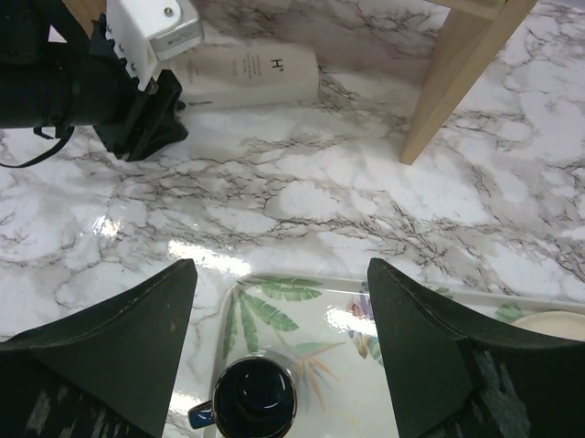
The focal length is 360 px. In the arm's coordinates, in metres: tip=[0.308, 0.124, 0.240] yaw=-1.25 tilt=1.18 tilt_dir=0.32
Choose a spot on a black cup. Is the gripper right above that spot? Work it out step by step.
Black cup: pixel (252, 405)
Where the gripper would land: (288, 307)
Offset right in the image ≈ -0.029 m
Offset up in the image ≈ -0.081 m
Image right, in the arm's axes = (cos(yaw), sin(yaw)) = (cos(-1.25), sin(-1.25)) = (0.315, -0.949)
Image up, in the arm's axes = (-sin(yaw), cos(yaw)) = (0.949, 0.315)
Move = offset right × image right + offset up × image up = -0.029 × (0.315, -0.949) + (-0.081) × (0.949, 0.315) = (-0.086, 0.002) m
Goal = tip + move = (0.308, 0.124) + (-0.086, 0.002) = (0.222, 0.126) m
Distance to move = √((-0.086)² + 0.002²) = 0.086 m
Lined up (within 0.02 m)? 0.086 ≥ 0.02, so no
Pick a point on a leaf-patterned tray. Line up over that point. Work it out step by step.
Leaf-patterned tray: pixel (315, 319)
Where the gripper would land: (288, 307)
Offset right in the image ≈ 0.027 m
Offset up in the image ≈ -0.012 m
Image right, in the arm's axes = (cos(yaw), sin(yaw)) = (cos(-1.25), sin(-1.25)) = (0.315, -0.949)
Image up, in the arm's axes = (-sin(yaw), cos(yaw)) = (0.949, 0.315)
Move = offset right × image right + offset up × image up = 0.027 × (0.315, -0.949) + (-0.012) × (0.949, 0.315) = (-0.003, -0.029) m
Goal = tip + move = (0.308, 0.124) + (-0.003, -0.029) = (0.305, 0.095) m
Distance to move = √((-0.003)² + (-0.029)²) = 0.029 m
Lined up already (within 0.02 m)? 0.029 ≥ 0.02, so no
